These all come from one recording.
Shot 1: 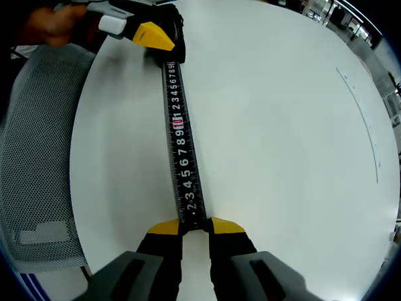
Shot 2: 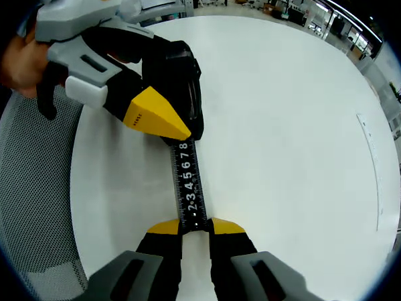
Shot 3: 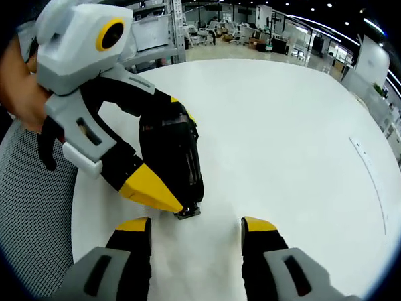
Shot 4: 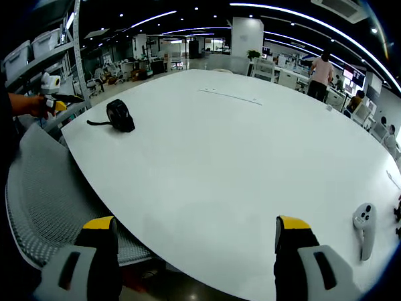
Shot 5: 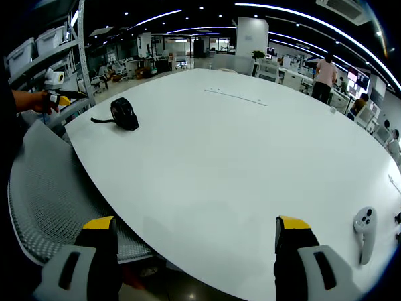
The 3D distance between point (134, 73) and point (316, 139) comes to 535.4 centimeters.
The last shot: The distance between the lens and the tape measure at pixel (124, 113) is 34.0 centimeters.
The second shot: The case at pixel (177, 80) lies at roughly 9.4 centimeters from the camera.
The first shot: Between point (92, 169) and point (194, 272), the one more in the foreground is point (194, 272).
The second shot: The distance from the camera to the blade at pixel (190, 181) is 12.2 centimeters.
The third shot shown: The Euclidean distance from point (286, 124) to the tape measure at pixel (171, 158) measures 21.9 centimeters.
